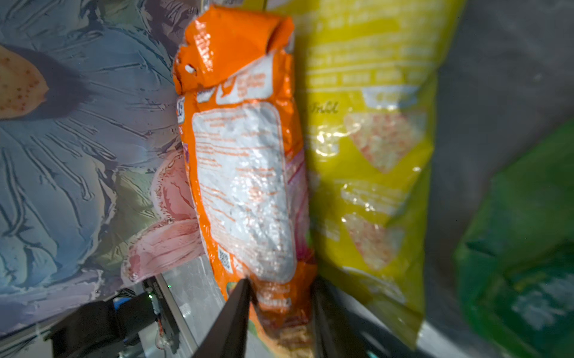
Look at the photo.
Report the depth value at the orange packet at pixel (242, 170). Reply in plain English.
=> It's about 7.2 cm away.
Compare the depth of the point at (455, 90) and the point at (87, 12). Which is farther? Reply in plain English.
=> The point at (87, 12) is more distant.
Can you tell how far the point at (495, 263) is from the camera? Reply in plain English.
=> Close to 6.2 cm.
